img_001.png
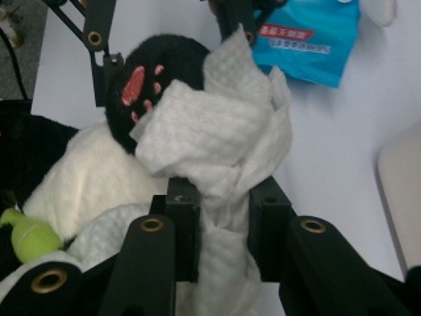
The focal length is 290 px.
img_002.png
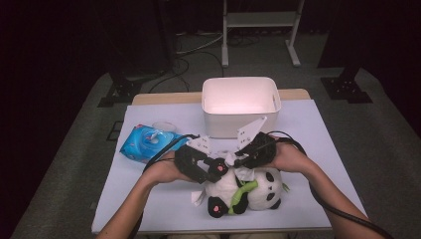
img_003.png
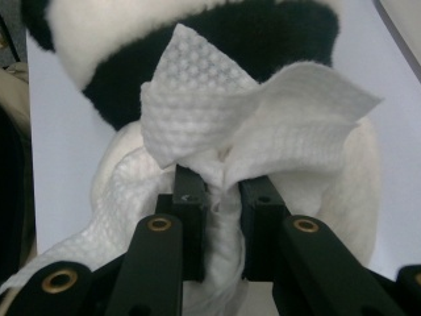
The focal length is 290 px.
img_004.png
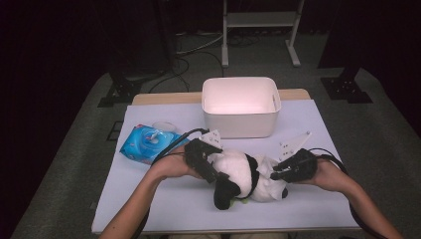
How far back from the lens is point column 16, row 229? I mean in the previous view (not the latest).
Judging by eye, point column 16, row 229 is 277 mm from the camera.
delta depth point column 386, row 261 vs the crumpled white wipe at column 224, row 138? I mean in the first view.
From the viewpoint, point column 386, row 261 is farther than the crumpled white wipe at column 224, row 138 by approximately 158 mm.
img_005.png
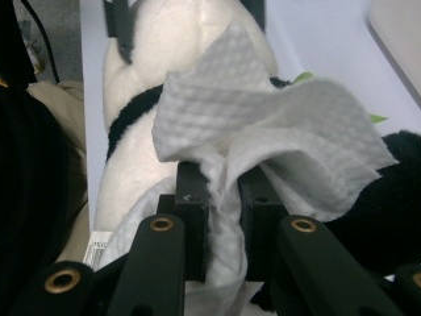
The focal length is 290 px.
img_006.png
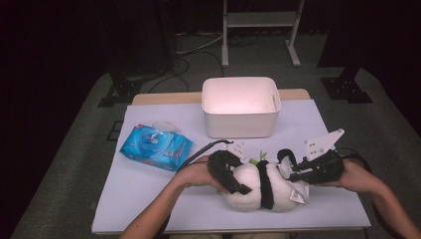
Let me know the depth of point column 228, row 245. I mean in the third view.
Point column 228, row 245 is at a depth of 82 mm.
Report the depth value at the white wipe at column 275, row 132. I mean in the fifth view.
The white wipe at column 275, row 132 sits 95 mm from the camera.
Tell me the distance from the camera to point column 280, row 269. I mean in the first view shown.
The z-distance from the camera to point column 280, row 269 is 77 mm.
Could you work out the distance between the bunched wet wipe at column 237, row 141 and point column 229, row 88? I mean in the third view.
Taking depth into account, the bunched wet wipe at column 237, row 141 and point column 229, row 88 are 18 mm apart.
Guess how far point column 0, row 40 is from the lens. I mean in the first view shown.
The depth of point column 0, row 40 is 1044 mm.
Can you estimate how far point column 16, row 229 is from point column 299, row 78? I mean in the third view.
The estimated distance from point column 16, row 229 to point column 299, row 78 is 312 mm.
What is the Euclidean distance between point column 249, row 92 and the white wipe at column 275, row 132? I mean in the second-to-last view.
distance from point column 249, row 92 to the white wipe at column 275, row 132 is roughly 16 mm
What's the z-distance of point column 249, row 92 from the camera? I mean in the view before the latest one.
Point column 249, row 92 appears at a camera distance of 88 mm.
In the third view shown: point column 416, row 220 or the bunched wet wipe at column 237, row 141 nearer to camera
Point column 416, row 220 and the bunched wet wipe at column 237, row 141 differ in depth, and the closer of them is the bunched wet wipe at column 237, row 141.
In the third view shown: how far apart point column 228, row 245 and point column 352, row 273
Point column 352, row 273 lies at a distance from point column 228, row 245 of about 35 mm.
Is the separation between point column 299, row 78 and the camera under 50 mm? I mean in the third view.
No.
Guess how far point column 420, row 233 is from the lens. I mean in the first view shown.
The depth of point column 420, row 233 is 224 mm.
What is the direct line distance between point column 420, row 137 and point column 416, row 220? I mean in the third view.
Taking depth into account, point column 420, row 137 and point column 416, row 220 are 64 mm apart.
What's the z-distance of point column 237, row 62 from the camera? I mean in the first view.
The depth of point column 237, row 62 is 99 mm.
